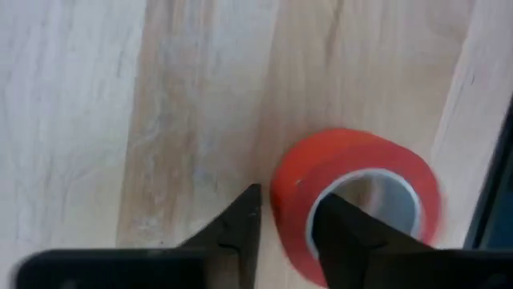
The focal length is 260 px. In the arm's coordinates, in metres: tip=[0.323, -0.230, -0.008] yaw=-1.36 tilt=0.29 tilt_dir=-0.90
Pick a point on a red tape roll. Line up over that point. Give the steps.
Red tape roll: at (341, 152)
Where the gripper would land: (282, 192)
Error right in the picture ≈ 0.009 m
Error up in the picture ≈ 0.024 m
Picture right, in the arm's axes = (cos(yaw), sin(yaw)) = (cos(-1.36), sin(-1.36)) = (0.209, -0.978)
Picture up, in the arm's axes = (-sin(yaw), cos(yaw)) = (0.978, 0.209)
Move = error right · picture right + error up · picture up = 0.009 · (0.209, -0.978) + 0.024 · (0.978, 0.209) = (0.025, -0.004) m
New position = tip + move = (0.323, -0.230) + (0.025, -0.004) = (0.348, -0.234) m
Length of the move = √(0.025² + (-0.004)²) = 0.025 m
Lined up already (within 0.02 m)? 0.025 ≥ 0.02, so no
